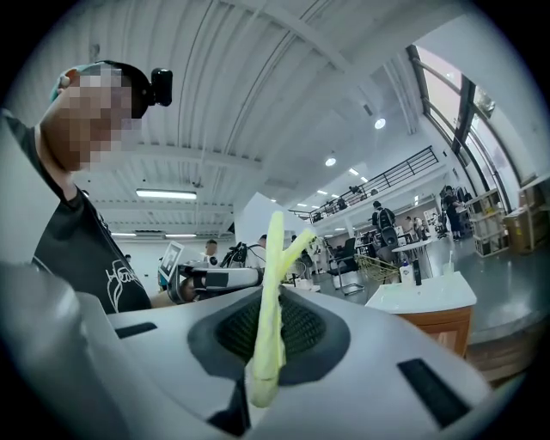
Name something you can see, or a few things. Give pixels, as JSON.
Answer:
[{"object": "cloth", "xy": [273, 284]}]

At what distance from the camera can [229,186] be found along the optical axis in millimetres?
2806

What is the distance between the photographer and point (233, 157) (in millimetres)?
1972

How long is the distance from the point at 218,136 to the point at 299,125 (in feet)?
3.715

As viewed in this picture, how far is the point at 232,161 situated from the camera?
1962 millimetres

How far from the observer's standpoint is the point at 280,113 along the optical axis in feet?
4.628

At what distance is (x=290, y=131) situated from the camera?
1.549 metres

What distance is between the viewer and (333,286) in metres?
2.637

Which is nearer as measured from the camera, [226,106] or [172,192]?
[226,106]

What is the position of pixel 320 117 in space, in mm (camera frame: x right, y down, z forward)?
(584, -1353, 1347)

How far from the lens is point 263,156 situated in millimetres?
2137

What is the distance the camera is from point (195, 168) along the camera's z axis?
6.795ft

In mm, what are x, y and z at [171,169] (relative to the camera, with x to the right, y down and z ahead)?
(-1887, -964, 1904)

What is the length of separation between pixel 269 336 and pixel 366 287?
2782 mm

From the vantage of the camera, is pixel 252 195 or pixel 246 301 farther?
pixel 252 195

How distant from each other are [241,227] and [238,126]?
242.9cm

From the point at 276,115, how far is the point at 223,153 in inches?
39.66

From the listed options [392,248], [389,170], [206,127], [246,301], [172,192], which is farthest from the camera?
[389,170]
